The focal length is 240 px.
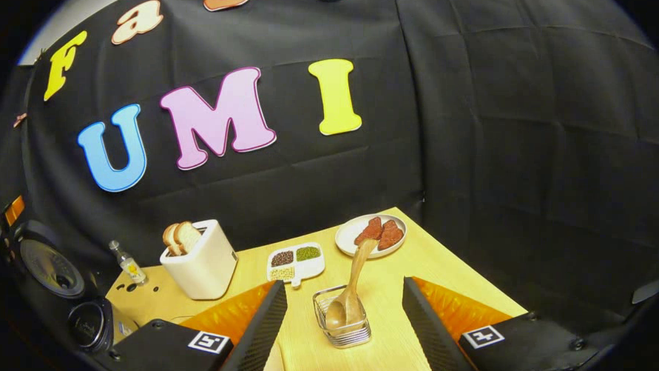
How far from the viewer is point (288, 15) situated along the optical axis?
0.671m

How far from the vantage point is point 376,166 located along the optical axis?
94.7 cm

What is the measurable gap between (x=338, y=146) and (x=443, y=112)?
45.6cm

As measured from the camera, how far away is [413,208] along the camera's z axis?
3.504 ft

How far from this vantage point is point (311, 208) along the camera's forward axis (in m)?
0.899

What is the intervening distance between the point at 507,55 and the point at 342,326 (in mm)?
956

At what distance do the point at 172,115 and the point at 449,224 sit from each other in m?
1.222

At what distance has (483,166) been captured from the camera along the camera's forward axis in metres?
0.743

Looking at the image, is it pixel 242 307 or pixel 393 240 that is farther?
pixel 393 240

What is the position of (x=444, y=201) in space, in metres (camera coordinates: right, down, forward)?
(0.505, 0.081, 0.950)

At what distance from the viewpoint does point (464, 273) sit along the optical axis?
0.422m

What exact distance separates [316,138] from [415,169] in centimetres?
48.2

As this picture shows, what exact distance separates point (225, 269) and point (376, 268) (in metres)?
0.414

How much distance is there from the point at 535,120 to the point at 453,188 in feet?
1.578

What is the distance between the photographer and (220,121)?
0.715 m

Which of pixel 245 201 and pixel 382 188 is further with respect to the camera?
pixel 382 188

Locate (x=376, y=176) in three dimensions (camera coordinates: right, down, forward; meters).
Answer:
(0.191, -0.041, 0.958)

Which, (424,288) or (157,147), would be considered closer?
(424,288)

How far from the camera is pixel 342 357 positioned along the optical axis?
30.8 cm

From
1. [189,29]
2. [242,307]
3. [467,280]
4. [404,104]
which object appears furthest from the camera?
[404,104]

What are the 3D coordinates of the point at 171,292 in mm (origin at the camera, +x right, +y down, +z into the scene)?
(-519, 398, 562)

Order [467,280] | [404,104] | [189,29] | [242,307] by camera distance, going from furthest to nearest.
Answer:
[404,104] → [189,29] → [467,280] → [242,307]

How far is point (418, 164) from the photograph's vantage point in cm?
101.8
